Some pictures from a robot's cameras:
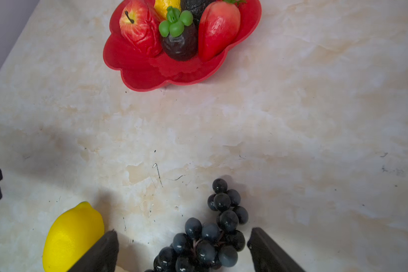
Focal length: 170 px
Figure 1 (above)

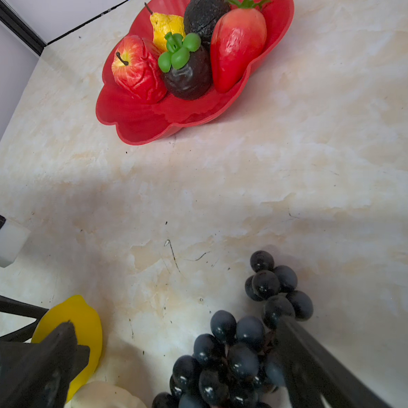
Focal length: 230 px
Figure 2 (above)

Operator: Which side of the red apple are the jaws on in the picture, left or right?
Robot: right
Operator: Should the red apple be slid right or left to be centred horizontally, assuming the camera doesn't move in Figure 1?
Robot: right
